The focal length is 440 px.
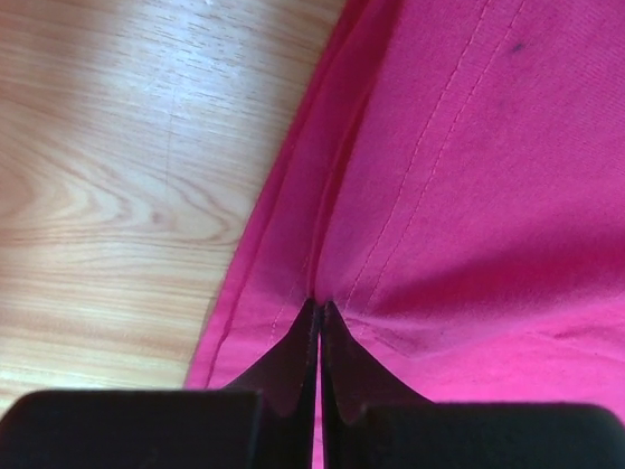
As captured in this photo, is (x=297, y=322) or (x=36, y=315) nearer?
(x=297, y=322)

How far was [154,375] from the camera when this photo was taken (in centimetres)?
18.7

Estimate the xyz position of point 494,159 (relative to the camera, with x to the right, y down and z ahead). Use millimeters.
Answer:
(47, -19, 111)

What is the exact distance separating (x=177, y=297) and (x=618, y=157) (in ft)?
0.46

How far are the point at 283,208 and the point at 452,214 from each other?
0.05 meters

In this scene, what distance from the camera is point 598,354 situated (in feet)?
0.56

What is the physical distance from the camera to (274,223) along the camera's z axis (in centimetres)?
12.8

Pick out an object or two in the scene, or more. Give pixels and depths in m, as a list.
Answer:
- hem (391,231): 0.128 m

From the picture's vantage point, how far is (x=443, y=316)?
0.485ft

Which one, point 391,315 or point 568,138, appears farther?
point 391,315

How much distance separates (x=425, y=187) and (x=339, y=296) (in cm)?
4.9

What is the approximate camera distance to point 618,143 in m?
0.11

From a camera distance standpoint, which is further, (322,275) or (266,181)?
(322,275)

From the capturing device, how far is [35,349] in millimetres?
175

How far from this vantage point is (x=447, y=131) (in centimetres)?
10.7

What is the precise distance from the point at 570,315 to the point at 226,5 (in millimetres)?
145

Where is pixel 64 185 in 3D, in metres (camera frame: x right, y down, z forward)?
(-0.068, -0.013, 0.120)

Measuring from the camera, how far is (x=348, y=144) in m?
0.11
